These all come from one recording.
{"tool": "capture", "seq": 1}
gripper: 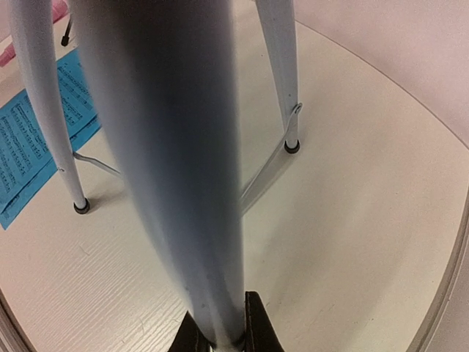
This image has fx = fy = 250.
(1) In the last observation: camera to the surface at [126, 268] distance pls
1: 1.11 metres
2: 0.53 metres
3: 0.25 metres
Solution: 3
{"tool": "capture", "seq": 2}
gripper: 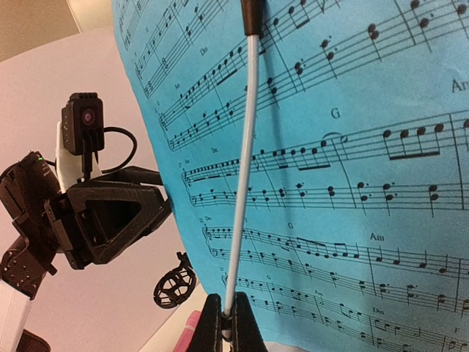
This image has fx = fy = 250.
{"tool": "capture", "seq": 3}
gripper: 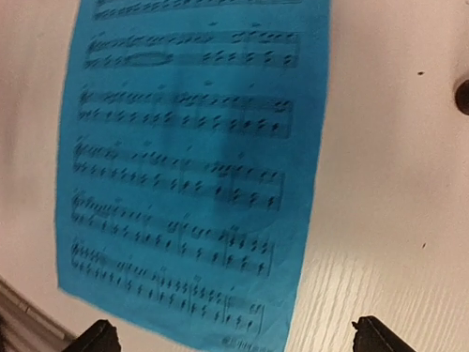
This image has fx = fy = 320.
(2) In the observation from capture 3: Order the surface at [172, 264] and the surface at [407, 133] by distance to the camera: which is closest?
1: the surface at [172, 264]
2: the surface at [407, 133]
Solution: 2
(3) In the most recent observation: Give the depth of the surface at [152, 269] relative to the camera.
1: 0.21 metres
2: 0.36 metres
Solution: 1
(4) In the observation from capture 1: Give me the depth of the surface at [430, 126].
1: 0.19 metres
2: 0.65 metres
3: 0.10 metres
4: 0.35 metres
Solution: 4
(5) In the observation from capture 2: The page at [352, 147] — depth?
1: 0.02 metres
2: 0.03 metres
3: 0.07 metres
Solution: 3
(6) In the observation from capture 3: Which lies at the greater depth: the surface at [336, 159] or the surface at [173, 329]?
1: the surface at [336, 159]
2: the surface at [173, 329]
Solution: 2
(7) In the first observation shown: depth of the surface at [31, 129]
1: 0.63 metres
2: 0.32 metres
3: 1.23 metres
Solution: 2
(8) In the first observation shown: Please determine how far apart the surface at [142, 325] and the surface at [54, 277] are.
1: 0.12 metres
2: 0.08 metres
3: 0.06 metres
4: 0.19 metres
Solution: 1
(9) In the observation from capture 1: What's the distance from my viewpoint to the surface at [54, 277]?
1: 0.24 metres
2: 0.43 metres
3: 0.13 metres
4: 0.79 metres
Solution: 1
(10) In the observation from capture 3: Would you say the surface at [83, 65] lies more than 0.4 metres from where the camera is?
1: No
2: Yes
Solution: 1
